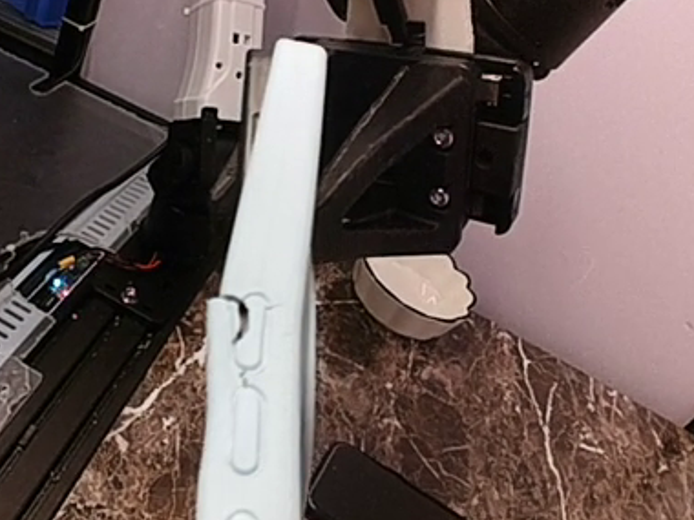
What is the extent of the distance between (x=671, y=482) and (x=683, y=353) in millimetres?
192

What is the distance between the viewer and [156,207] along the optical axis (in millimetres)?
510

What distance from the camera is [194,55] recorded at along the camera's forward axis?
0.462 meters

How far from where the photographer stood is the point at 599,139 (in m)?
0.661

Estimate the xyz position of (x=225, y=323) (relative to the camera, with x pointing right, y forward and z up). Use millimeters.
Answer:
(-16, 80, -8)

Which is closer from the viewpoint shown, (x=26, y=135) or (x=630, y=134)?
(x=26, y=135)

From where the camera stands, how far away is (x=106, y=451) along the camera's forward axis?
0.383 metres

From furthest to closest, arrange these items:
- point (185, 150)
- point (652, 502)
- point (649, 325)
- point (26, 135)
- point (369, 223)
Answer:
1. point (649, 325)
2. point (652, 502)
3. point (26, 135)
4. point (185, 150)
5. point (369, 223)

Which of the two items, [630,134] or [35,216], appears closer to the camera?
[35,216]

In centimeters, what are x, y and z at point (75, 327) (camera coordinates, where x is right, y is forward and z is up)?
(-20.6, 44.4, -5.3)

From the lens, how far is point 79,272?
48.3 cm

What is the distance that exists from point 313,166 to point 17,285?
16.71 inches

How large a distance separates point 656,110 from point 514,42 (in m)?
0.470

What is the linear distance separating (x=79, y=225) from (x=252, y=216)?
19.16 inches

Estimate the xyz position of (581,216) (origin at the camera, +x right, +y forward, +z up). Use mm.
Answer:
(280, 710, 50)

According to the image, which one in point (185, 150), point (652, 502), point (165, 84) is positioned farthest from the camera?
point (165, 84)

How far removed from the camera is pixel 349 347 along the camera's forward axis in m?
0.581

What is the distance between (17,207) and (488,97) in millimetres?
450

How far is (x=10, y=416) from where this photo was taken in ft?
1.179

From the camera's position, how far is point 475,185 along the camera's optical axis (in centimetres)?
21.9

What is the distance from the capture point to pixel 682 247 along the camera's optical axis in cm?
70.8

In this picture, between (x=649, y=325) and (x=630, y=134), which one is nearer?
(x=630, y=134)

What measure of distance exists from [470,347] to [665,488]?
0.309 metres
